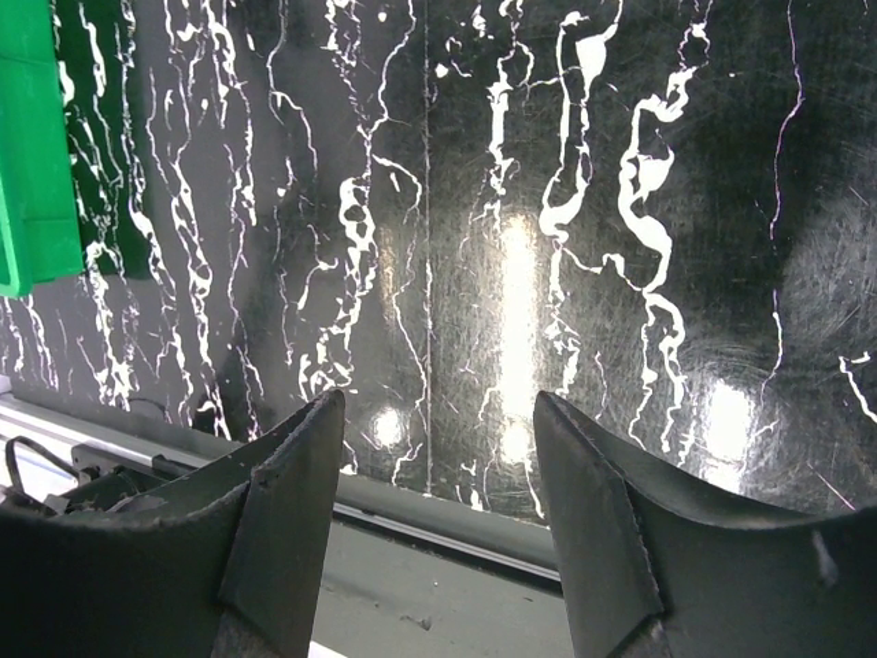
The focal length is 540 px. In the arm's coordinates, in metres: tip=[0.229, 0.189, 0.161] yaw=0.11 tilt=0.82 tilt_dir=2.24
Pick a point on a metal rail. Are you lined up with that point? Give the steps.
Metal rail: at (411, 528)
Where the gripper would land if it went straight down: (585, 320)
Offset right in the image ≈ -0.117 m
Offset up in the image ≈ -0.156 m
Image right, in the arm's axes = (cos(yaw), sin(yaw)) = (cos(0.11), sin(0.11)) = (0.994, 0.110)
Image up, in the arm's axes = (-sin(yaw), cos(yaw)) = (-0.110, 0.994)
Move = offset right × image right + offset up × image up = -0.117 × (0.994, 0.110) + (-0.156) × (-0.110, 0.994) = (-0.099, -0.168) m
Target = tip + move = (0.229, 0.189) + (-0.099, -0.168) = (0.130, 0.021) m
Length of the move = √((-0.099)² + (-0.168)²) = 0.195 m
Lined up (within 0.02 m)? 0.195 ≥ 0.02, so no
